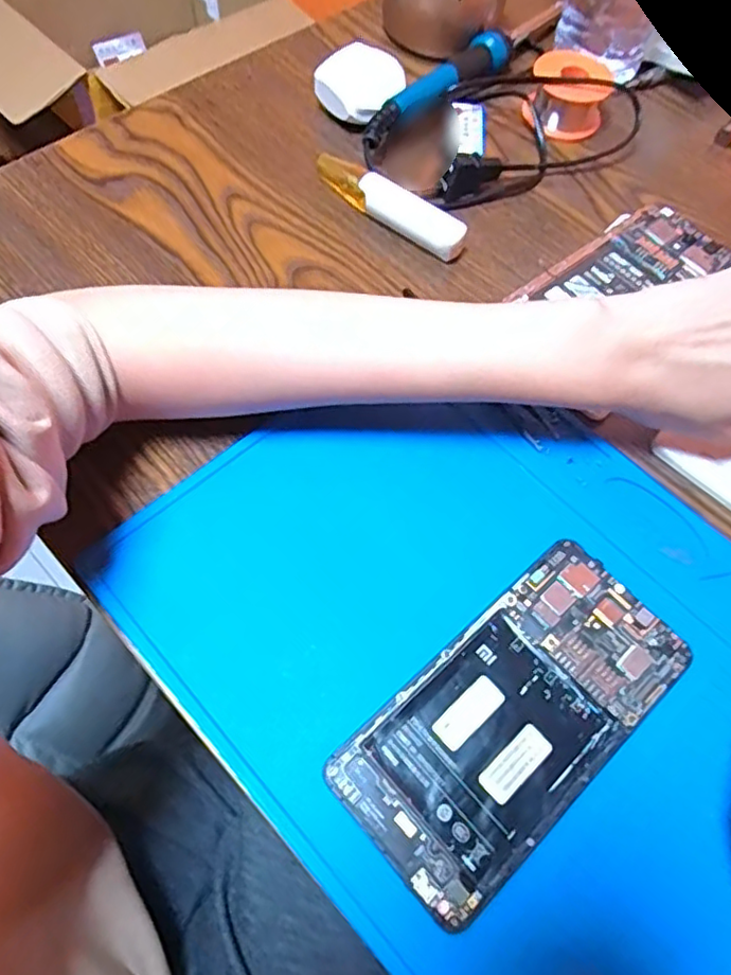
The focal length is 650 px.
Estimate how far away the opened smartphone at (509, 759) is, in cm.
26.1
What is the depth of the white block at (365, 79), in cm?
42.5
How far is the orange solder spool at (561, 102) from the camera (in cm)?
43.5
